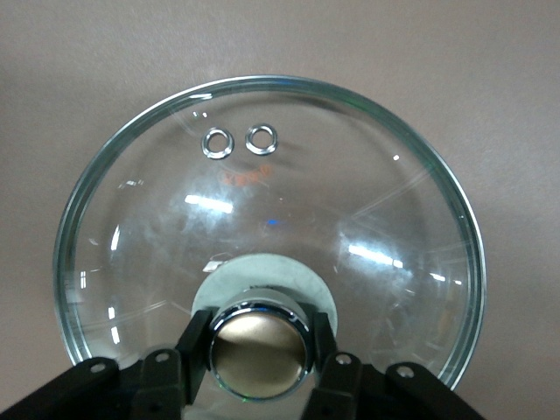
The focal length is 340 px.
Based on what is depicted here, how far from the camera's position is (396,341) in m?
0.198

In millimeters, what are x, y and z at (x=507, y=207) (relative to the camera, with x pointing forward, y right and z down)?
(209, 140, -4)

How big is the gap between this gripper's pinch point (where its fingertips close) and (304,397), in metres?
0.073

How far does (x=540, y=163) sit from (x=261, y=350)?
19.9cm

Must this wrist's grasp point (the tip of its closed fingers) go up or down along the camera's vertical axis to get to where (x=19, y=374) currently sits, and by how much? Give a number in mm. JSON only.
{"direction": "down", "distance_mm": 52}

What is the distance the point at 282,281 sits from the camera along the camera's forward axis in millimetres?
149

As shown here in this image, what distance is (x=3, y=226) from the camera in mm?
217

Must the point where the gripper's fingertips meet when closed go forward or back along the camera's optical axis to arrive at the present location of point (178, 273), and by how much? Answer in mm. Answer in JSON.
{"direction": "forward", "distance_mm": 30}

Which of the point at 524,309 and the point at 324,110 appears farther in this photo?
the point at 524,309

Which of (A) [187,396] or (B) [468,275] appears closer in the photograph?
(A) [187,396]

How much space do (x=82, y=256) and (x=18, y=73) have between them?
0.115 m

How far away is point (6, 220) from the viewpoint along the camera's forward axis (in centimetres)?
21.7

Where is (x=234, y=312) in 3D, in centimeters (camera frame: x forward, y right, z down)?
(12.4, -1.8, 3.6)

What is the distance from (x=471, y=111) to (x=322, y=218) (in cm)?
10.9

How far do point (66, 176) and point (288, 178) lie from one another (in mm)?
141

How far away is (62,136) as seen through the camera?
0.672 feet

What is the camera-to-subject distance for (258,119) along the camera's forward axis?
18.1 centimetres

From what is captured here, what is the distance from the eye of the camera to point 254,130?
181 mm

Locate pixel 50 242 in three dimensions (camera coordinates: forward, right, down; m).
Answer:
(0.219, -0.152, 0.019)

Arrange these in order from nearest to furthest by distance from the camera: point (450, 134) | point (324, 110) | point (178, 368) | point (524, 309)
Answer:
point (178, 368), point (324, 110), point (450, 134), point (524, 309)

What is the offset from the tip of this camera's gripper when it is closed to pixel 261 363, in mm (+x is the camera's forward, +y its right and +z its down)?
(-37, 2, -6)

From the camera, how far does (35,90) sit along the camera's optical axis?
0.654 feet

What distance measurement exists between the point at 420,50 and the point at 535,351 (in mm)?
213

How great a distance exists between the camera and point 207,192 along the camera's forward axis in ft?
0.611

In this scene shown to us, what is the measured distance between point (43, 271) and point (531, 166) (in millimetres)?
318

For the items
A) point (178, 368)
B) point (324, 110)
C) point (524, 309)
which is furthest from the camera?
point (524, 309)

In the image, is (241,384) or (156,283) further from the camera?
(156,283)
